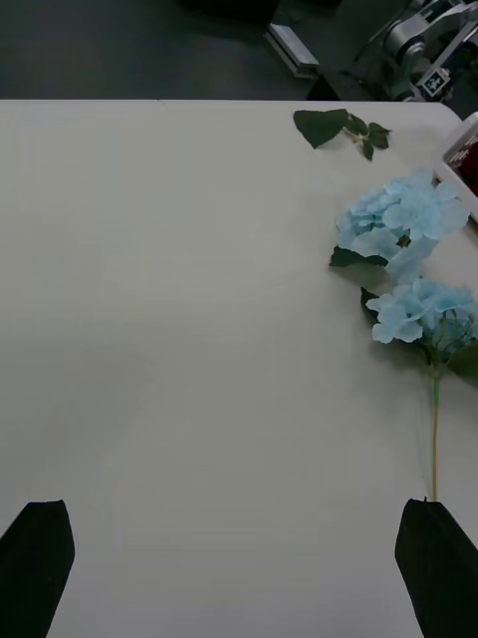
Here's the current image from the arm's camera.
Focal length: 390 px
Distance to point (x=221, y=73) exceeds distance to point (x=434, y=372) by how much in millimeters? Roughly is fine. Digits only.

1682

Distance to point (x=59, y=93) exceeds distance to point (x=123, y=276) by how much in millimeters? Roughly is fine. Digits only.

1206

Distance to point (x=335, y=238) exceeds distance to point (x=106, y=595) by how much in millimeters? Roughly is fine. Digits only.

281

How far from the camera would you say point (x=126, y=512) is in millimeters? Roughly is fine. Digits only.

267

